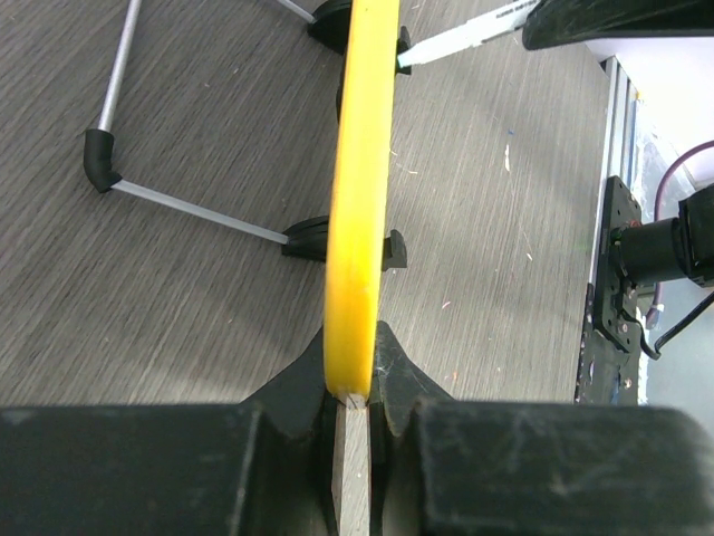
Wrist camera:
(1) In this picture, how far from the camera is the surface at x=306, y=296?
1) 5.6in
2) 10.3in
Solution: 2
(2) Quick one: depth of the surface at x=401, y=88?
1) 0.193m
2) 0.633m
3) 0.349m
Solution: 3
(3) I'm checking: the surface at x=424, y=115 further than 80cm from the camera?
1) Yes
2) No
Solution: 2
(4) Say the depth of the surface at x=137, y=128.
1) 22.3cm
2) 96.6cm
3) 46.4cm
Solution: 1
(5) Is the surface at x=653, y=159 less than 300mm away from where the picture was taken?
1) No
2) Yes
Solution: 1
